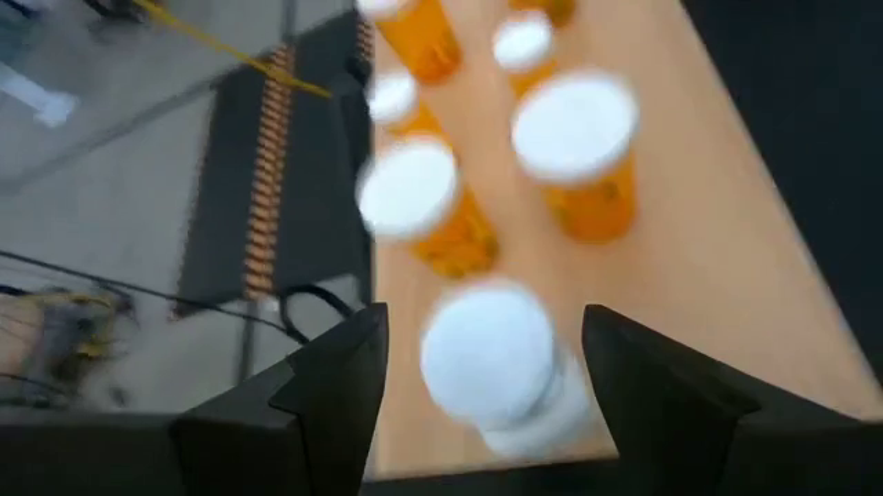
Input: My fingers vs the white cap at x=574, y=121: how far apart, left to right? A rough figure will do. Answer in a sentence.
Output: With respect to the gripper tips, the lateral displacement of the white cap at x=574, y=121 is 0.04 m right.
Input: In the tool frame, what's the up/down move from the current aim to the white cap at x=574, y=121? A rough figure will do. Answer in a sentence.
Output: The gripper's vertical error to the white cap at x=574, y=121, expressed in its own frame, is 0.04 m up.
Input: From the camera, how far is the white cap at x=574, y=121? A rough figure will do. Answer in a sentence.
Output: The scene depth at the white cap at x=574, y=121 is 0.17 m.
